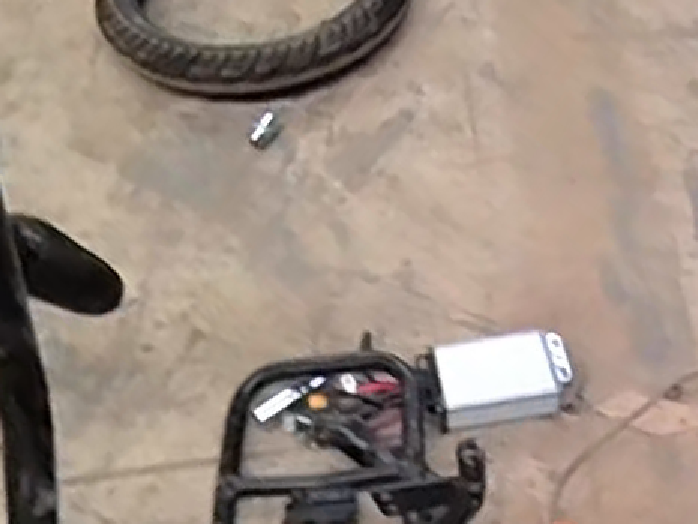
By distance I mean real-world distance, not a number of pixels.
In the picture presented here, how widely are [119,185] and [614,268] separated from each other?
510mm

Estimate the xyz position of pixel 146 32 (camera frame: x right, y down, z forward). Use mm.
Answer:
(-221, -251, 1182)

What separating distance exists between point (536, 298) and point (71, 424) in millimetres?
429

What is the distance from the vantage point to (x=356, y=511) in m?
0.849

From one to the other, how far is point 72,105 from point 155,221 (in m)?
0.203

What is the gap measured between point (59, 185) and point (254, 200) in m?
0.208

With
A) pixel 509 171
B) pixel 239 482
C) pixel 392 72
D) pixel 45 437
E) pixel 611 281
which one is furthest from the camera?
pixel 392 72

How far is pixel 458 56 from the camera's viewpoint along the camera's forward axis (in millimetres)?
1198

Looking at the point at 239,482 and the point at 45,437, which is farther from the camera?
the point at 239,482

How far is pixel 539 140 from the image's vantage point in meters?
1.104

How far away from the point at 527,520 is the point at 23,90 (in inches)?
30.45

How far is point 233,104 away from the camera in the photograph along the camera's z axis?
1.182m

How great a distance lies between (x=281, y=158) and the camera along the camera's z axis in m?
1.119

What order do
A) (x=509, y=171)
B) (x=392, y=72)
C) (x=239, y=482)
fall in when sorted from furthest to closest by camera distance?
1. (x=392, y=72)
2. (x=509, y=171)
3. (x=239, y=482)

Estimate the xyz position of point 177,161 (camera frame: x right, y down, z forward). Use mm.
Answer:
(-180, -106, 1133)

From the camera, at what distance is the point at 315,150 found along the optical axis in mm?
1125

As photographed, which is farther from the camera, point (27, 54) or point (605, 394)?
point (27, 54)

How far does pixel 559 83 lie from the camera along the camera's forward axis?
3.798 feet

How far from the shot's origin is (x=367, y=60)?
47.21 inches

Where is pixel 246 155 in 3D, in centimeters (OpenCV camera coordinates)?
(-10.7, -11.2, 112.8)

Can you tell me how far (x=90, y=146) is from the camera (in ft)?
3.832

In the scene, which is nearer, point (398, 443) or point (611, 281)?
point (398, 443)

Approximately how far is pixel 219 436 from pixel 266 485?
7.4cm
